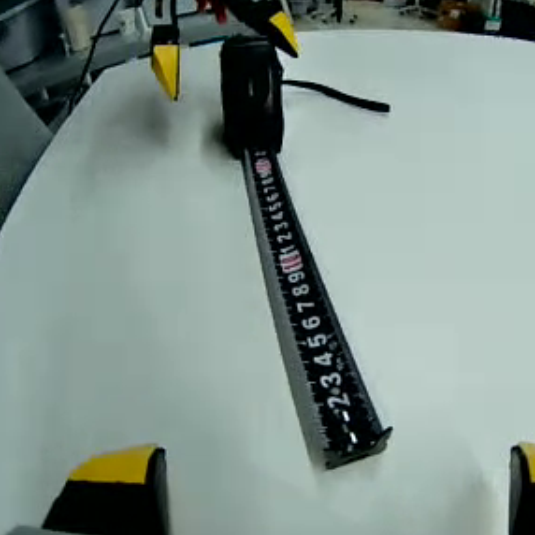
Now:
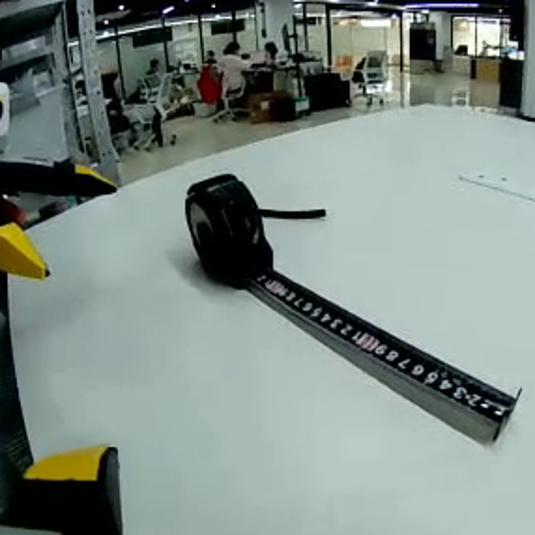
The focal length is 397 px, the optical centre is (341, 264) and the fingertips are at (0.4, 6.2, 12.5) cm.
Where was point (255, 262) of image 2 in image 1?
[261, 133]
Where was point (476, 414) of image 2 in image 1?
[323, 420]
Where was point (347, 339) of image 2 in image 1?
[275, 248]
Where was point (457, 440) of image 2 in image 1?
[297, 441]
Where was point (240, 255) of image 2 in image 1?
[248, 121]
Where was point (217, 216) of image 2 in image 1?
[237, 73]
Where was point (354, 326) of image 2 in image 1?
[293, 237]
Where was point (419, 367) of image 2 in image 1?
[315, 320]
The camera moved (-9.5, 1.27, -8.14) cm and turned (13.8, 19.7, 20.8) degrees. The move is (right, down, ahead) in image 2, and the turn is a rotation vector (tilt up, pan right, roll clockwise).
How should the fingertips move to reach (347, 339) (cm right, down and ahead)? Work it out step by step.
Same point in image 1: (275, 248)
Lens distortion: small
Without the rotation = (275, 248) rotated by (-13.8, -19.7, -20.8) degrees = (135, 404)
Shift in x = 135 - 347 = -212 px
Pixels from centre = 135 - 341 = -206 px
Depth = (focal length × move right - pixels from centre × move ahead) / shift = (397 × (-9.5) - (-206) × (-8.14)) / (-212) = (-3771.5 - 1676.84) / (-212) = -5448.34 / (-212) = 25.7 cm
Right of the camera = (x - centre x) × depth / focal length = (347 - 341) × 25.7 / 397 = 0.4 cm
Down from the camera = (y - centre y) × depth / focal length = (339 - 264) × 25.7 / 397 = 4.9 cm
Offset = (right, down, depth) - fingertips = (0.4, 4.9, 25.7) - (0.4, 6.2, 12.5) = (0.0, -1.3, 13.2) cm
Between the fingers? no
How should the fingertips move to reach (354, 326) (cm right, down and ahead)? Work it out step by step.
Same point in image 1: (293, 237)
Lens distortion: small
Without the rotation = (293, 237) rotated by (-13.8, -19.7, -20.8) degrees = (153, 383)
Shift in x = 153 - 354 = -201 px
Pixels from centre = 153 - 341 = -188 px
Depth = (focal length × move right - pixels from centre × move ahead) / shift = (397 × (-9.5) - (-188) × (-8.14)) / (-201) = (-3771.5 - 1530.32) / (-201) = -5301.82 / (-201) = 26.4 cm
Right of the camera = (x - centre x) × depth / focal length = (354 - 341) × 26.4 / 397 = 0.9 cm
Down from the camera = (y - centre y) × depth / focal length = (326 - 264) × 26.4 / 397 = 4.1 cm
Offset = (right, down, depth) - fingertips = (0.9, 4.1, 26.4) - (0.4, 6.2, 12.5) = (0.5, -2.1, 13.9) cm
Between the fingers? no
